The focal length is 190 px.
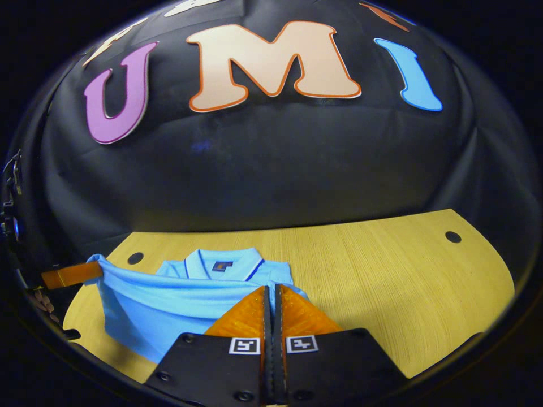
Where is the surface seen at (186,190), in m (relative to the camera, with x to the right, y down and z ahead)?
(-0.195, -0.034, 0.380)

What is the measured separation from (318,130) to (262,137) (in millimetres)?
112

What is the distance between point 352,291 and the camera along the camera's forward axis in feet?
0.777

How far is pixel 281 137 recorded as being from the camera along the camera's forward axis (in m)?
0.329

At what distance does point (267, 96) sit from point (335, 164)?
0.687ft

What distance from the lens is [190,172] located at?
0.357 m

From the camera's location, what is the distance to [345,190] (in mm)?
387

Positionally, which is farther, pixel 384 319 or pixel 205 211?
pixel 205 211

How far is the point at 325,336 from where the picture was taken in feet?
0.191

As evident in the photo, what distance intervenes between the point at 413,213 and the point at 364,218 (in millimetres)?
192

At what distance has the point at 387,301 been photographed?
0.200 metres

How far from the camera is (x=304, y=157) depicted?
0.350m

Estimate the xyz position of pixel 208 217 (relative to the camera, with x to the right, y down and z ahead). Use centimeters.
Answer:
(-15.3, 3.8, 41.8)

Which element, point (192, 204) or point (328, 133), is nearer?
point (328, 133)

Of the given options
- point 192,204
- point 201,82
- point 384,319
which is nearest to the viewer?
point 384,319

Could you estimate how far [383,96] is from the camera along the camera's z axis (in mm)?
277

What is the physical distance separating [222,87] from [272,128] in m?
0.141
